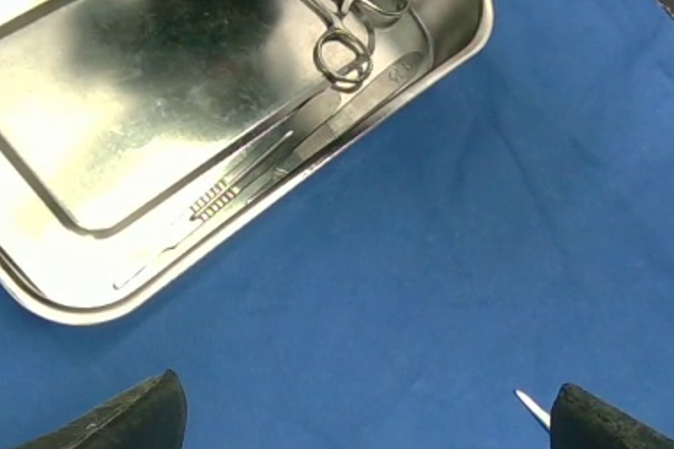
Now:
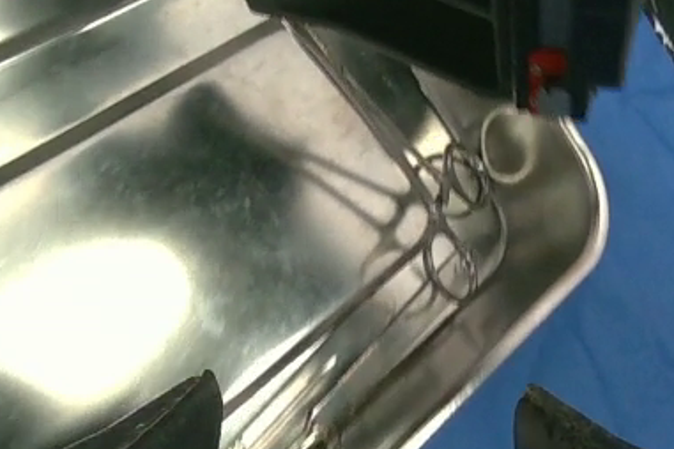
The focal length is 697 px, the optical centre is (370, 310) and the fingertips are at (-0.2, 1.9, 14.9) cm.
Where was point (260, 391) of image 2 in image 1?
[238, 150]
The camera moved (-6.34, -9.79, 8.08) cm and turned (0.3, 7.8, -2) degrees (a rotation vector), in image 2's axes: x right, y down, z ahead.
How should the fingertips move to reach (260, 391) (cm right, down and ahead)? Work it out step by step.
Same point in image 1: (238, 150)
Lens distortion: small
Corrected for the turn = (238, 150) rotated by (-0.3, -7.8, 2) degrees = (143, 142)
Shift in y = 142 - 391 = -249 px
Pixels from centre = 142 - 310 = -168 px
Depth = (focal length · move down - pixels from centre · move ahead) / shift = (697 · (-9.79) - (-168) · 8.08) / (-249) = (-6823.63 - (-1357.44)) / (-249) = -5466.19 / (-249) = 22.0 cm
Right of the camera = (x - centre x) · depth / focal length = (260 - 370) · 22.0 / 697 = -3.5 cm
Down from the camera = (y - centre y) · depth / focal length = (391 - 310) · 22.0 / 697 = 2.6 cm
From the fingertips = (right, down, depth) - fingertips = (-3.5, 2.6, 22.0) - (-0.2, 1.9, 14.9) = (-3.3, 0.7, 7.1) cm
If I closed now, would that point be between the fingertips? no
